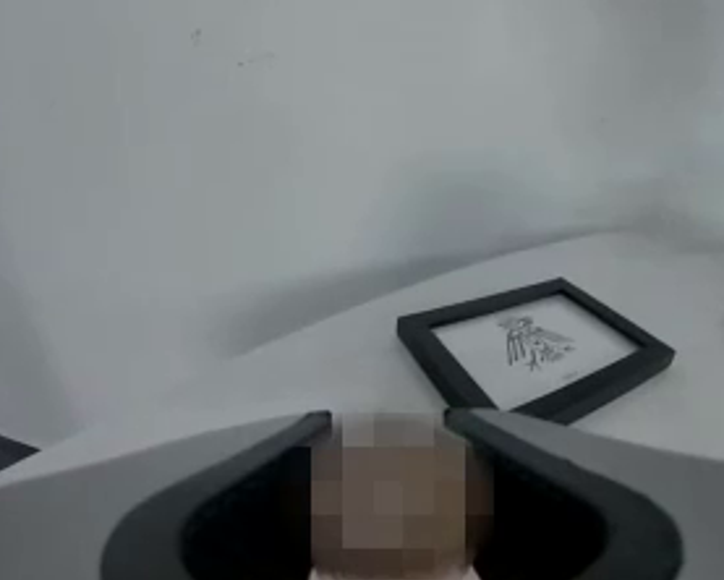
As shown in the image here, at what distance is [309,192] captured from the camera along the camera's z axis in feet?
1.597

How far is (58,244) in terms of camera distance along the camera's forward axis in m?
0.558

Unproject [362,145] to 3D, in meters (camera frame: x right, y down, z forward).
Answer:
(-0.002, -0.174, 0.452)

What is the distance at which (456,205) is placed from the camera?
481 mm

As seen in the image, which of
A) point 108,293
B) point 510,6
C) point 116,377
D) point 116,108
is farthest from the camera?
point 116,377

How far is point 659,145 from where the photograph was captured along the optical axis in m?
0.417

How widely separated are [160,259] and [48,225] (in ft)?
0.698

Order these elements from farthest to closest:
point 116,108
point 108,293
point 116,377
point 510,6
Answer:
point 116,377
point 108,293
point 116,108
point 510,6

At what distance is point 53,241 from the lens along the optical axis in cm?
55.6

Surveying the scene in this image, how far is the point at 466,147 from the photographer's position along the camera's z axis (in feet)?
1.456

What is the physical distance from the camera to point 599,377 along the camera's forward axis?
20.8cm

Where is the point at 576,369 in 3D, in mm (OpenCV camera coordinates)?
(126, 51, 216)

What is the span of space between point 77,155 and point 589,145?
0.705 m

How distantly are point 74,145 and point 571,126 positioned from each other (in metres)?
0.677

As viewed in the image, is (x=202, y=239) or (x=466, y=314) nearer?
(x=466, y=314)

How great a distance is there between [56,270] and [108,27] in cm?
40.0

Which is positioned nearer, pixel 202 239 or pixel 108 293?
pixel 202 239

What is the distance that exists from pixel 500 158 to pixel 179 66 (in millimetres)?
418

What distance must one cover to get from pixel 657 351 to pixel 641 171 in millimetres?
349

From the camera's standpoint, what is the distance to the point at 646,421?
190 millimetres

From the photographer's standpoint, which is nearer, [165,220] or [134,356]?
[165,220]

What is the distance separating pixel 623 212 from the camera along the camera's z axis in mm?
466

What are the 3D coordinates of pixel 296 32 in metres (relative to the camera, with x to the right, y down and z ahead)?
(-0.081, -0.292, 0.391)
